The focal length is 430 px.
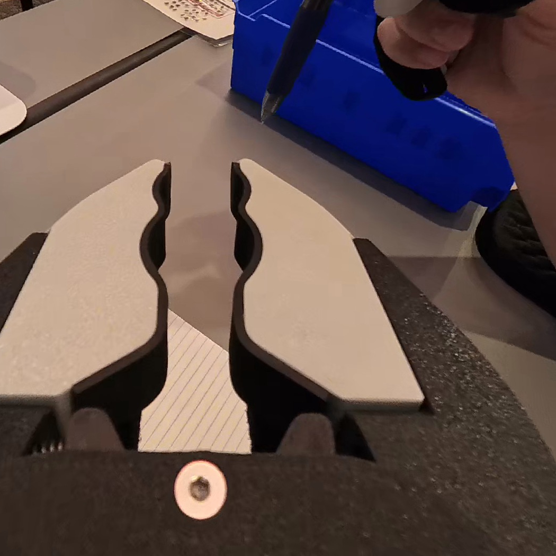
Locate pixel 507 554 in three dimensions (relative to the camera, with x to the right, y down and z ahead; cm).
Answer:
(2.2, 2.7, 5.7)

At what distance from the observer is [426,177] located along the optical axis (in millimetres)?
411

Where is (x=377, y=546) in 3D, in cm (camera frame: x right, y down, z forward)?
(0.9, 2.7, 5.5)

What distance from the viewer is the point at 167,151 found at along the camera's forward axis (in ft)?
1.241

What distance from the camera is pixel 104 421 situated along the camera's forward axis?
0.061 m

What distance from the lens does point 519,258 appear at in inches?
15.44

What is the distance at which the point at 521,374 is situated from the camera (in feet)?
1.188

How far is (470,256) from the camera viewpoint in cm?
41.0

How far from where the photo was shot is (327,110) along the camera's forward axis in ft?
1.330

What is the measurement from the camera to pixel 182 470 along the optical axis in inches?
2.20

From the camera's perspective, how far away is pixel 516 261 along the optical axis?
15.44 inches
